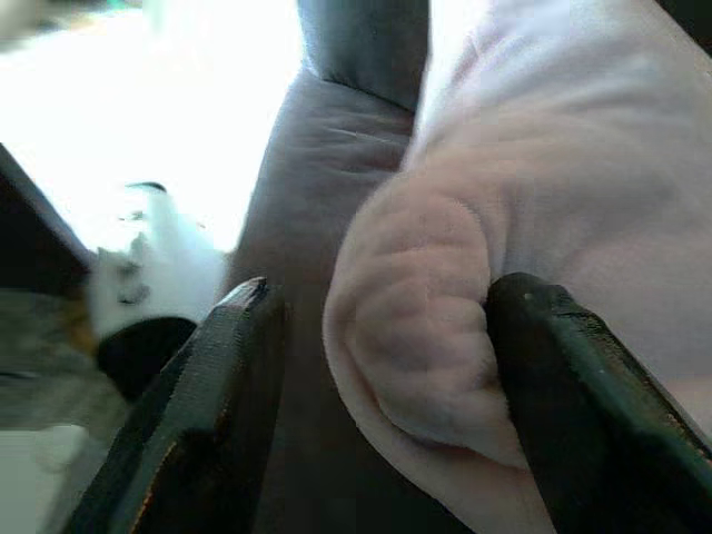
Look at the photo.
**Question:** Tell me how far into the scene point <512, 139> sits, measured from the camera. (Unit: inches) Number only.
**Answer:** 4.9

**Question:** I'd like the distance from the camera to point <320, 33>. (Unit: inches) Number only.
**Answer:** 19.4

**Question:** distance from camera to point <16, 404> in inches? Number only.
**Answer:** 33.4

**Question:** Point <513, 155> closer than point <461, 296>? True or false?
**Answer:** false

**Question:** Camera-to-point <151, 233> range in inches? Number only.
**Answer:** 32.5

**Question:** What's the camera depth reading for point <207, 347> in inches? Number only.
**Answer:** 2.7

